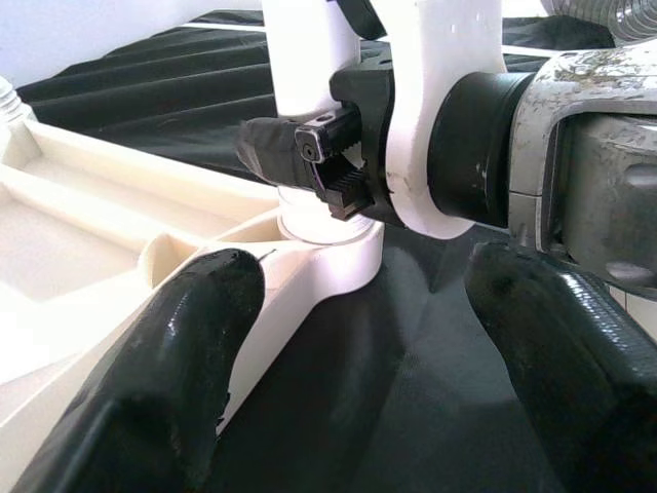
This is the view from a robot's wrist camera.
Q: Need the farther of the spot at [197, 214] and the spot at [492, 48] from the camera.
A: spot at [197, 214]
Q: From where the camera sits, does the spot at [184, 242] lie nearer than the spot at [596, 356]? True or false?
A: false
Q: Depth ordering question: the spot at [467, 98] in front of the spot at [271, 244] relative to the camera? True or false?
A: true
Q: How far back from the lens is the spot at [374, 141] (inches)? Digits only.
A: 4.5
